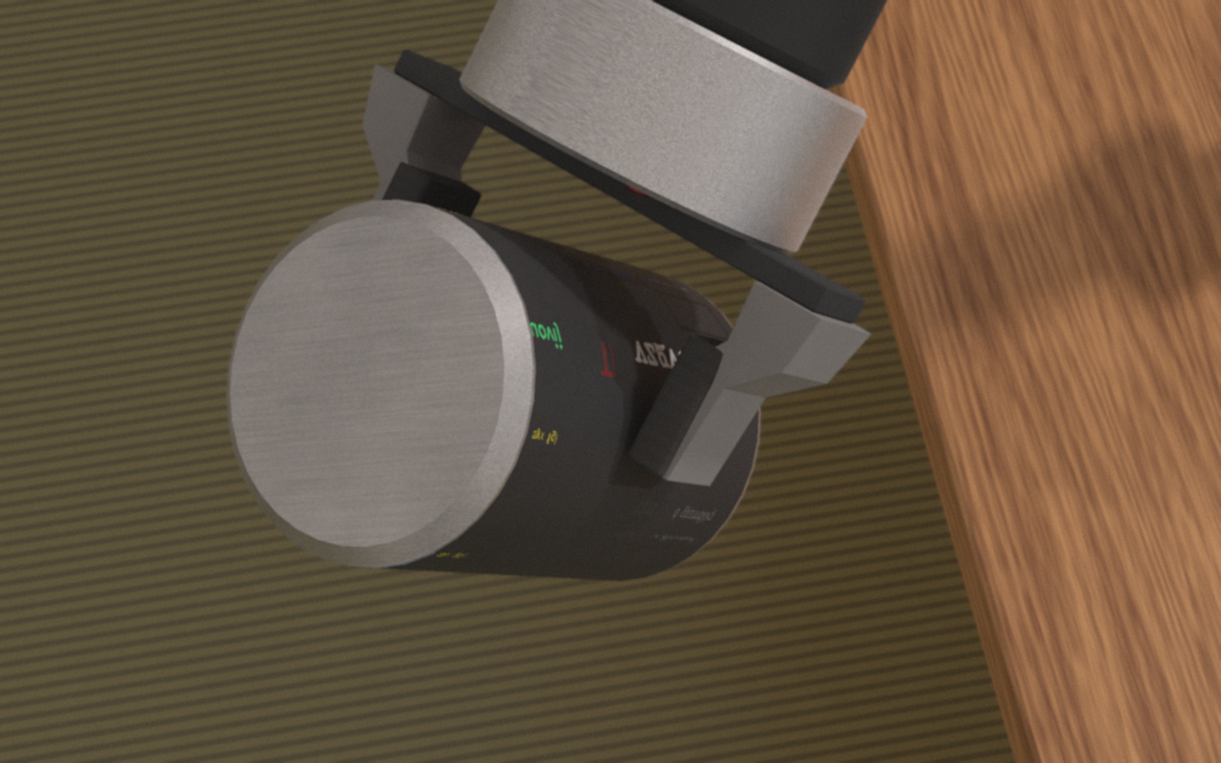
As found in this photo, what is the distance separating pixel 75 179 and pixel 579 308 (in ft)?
4.445

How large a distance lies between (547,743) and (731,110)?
44.32 inches

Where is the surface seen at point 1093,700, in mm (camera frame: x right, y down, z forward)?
(172, 114, 846)

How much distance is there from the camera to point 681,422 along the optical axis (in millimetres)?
485

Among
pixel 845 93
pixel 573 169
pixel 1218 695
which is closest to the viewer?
pixel 573 169

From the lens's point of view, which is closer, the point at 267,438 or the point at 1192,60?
the point at 267,438

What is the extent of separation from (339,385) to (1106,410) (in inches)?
19.46

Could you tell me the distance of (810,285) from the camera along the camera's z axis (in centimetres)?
47.5

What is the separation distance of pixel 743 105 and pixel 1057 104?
0.532 m

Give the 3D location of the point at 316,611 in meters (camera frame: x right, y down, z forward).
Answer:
(-0.198, 0.155, 1.600)

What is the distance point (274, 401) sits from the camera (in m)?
0.481

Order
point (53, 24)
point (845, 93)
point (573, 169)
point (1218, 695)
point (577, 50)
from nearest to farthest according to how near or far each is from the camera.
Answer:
point (577, 50) < point (573, 169) < point (1218, 695) < point (845, 93) < point (53, 24)

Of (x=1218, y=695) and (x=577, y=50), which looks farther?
(x=1218, y=695)

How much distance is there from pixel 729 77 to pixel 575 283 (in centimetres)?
5.4

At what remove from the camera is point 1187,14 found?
3.274ft

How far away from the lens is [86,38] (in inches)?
72.26

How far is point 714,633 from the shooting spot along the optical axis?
159.4cm

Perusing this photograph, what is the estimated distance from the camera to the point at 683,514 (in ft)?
1.728

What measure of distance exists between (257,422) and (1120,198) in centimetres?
55.1

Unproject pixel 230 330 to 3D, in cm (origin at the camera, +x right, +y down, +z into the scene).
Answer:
(-27.3, -3.7, 170.7)

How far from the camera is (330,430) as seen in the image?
474mm

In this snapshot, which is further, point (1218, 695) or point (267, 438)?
point (1218, 695)

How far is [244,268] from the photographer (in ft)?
5.687
